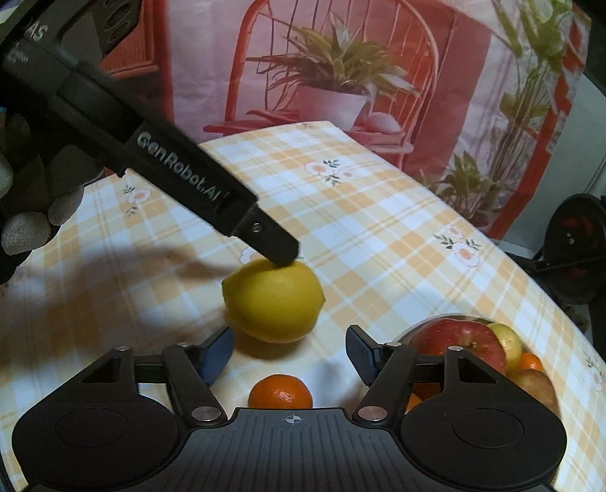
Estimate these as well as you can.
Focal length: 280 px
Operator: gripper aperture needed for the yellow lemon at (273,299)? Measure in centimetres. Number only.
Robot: 4.2
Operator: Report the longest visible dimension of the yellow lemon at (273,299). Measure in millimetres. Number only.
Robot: 60
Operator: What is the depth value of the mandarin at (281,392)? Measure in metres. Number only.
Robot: 0.140
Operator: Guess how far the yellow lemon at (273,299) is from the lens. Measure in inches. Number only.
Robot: 5.6
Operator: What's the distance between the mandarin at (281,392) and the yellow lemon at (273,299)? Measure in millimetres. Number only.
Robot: 50
